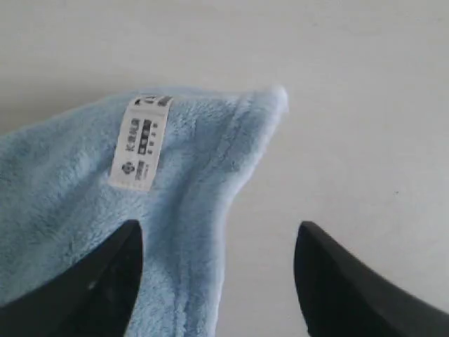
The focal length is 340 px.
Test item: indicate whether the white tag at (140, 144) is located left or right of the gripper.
left

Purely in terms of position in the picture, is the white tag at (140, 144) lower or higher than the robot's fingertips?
higher

